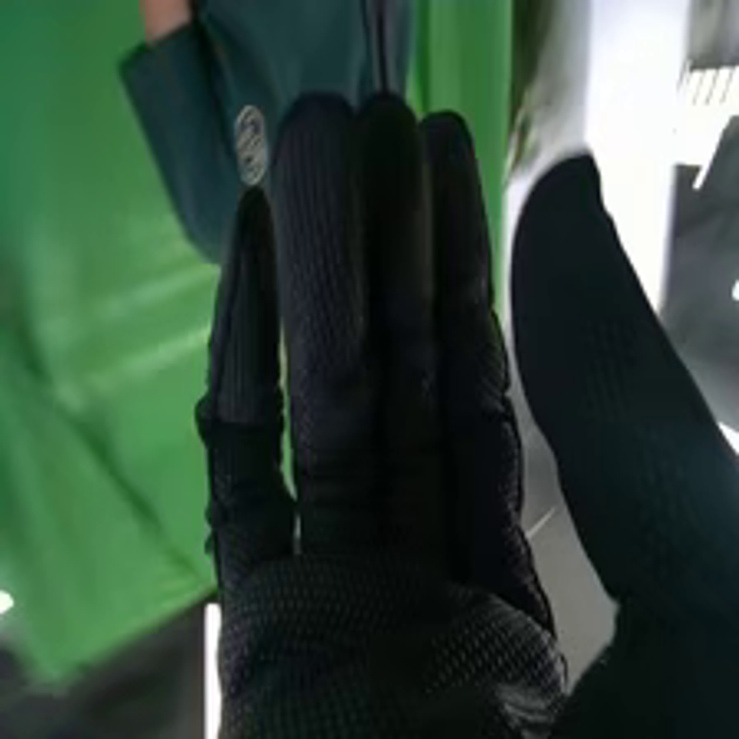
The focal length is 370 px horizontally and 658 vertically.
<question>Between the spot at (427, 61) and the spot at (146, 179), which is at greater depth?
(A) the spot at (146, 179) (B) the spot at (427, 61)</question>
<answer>B</answer>
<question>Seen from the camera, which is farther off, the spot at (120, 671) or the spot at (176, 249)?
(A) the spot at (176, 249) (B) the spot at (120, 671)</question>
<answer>B</answer>
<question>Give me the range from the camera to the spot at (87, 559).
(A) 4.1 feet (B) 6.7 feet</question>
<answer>A</answer>
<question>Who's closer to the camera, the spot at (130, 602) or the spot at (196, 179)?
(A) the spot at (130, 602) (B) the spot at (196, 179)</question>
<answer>B</answer>
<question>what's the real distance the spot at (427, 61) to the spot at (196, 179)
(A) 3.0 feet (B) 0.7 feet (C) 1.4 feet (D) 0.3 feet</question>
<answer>A</answer>
